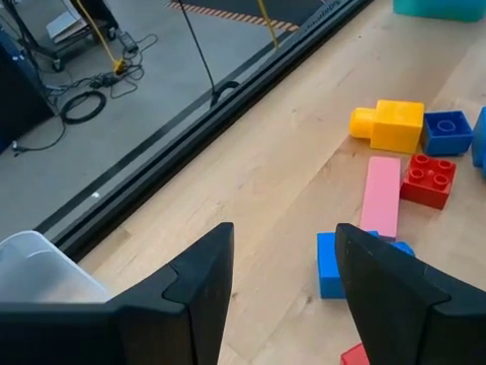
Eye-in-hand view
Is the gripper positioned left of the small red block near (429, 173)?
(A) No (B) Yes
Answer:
(B)
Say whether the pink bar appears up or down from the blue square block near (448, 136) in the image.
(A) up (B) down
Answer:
(B)
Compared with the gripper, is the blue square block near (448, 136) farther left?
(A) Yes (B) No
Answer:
(B)
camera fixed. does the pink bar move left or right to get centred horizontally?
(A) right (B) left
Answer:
(B)
